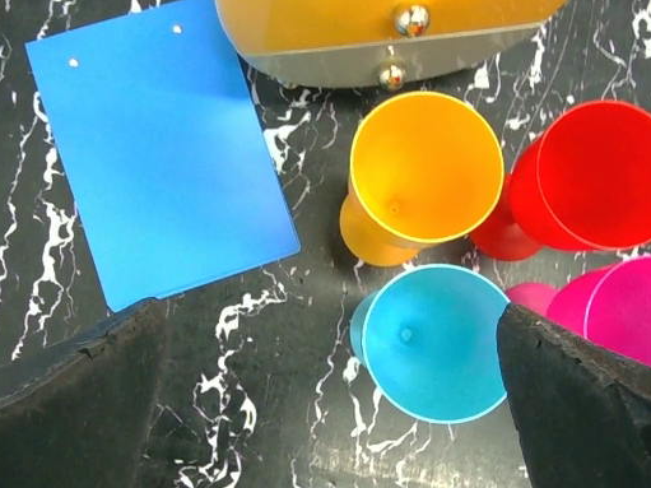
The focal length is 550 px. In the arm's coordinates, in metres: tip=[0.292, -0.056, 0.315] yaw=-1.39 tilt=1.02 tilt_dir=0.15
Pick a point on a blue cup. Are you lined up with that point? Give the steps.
Blue cup: pixel (426, 322)
Spot straight below the gripper: (313, 324)
Offset right in the image ≈ 0.076 m
Offset up in the image ≈ 0.001 m
Image right, in the arm's axes = (cos(yaw), sin(yaw)) = (cos(-1.39), sin(-1.39)) = (0.180, -0.984)
Image up, in the arm's axes = (-sin(yaw), cos(yaw)) = (0.984, 0.180)
Move = offset right × image right + offset up × image up = 0.076 × (0.180, -0.984) + 0.001 × (0.984, 0.180) = (0.015, -0.075) m
New position = tip + move = (0.292, -0.056) + (0.015, -0.075) = (0.307, -0.131) m
Distance to move = √(0.015² + (-0.075)²) = 0.076 m
Lined up (within 0.02 m)? 0.076 ≥ 0.02, so no
